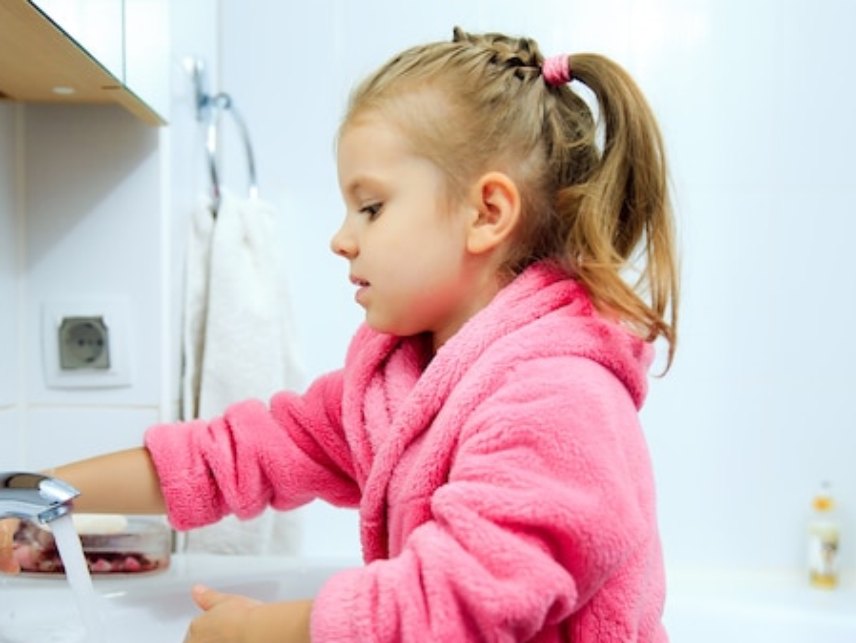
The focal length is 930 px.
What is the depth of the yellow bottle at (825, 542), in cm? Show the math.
Endpoints: (826, 482), (821, 588)
Real size ≈ 16.6 cm
Size in pixels = √((826 − 821)² + (588 − 482)²) = 106 px
Distance = focal length × real size ÷ size in pixels = 930 × 16.6 ÷ 106 = 145.6 cm
